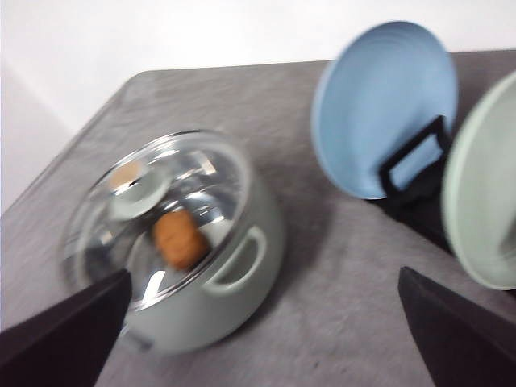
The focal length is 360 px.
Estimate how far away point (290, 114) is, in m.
0.66
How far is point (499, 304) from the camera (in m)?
0.36
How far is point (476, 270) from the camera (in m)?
0.32
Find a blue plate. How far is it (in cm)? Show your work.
Pixel: (391, 82)
Edges: (322, 165), (441, 44)
Size in the image = √((441 - 322)² + (165 - 44)²) = 170 px
Real size ≈ 20.0 cm
Depth = focal length · real size / size in the image = 360 · 20.0 / 170 = 42.4 cm
